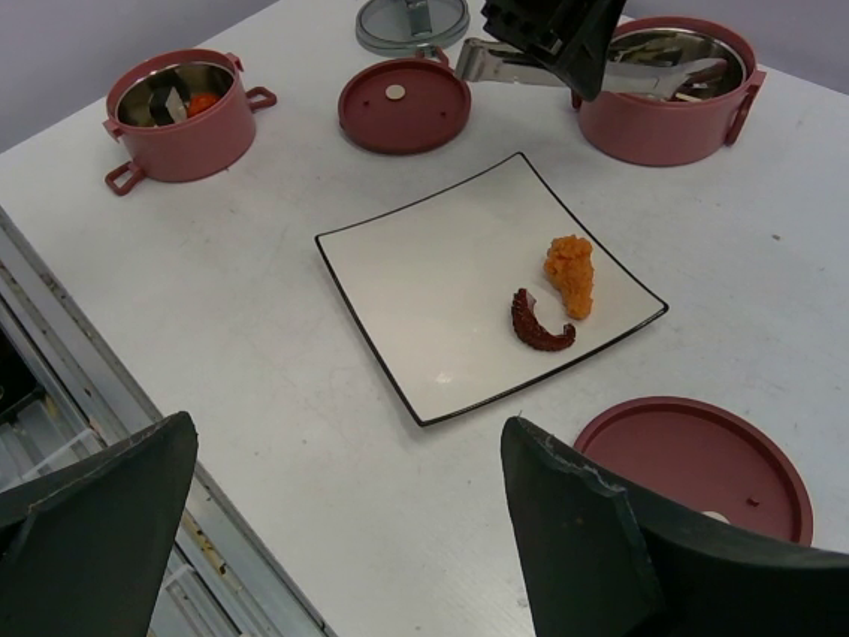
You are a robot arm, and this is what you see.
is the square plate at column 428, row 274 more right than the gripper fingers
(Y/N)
Y
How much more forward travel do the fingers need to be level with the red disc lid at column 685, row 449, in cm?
12.8 cm
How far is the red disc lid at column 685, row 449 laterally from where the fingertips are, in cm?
22.2 cm right
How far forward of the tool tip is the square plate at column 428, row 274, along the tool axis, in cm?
29.9 cm
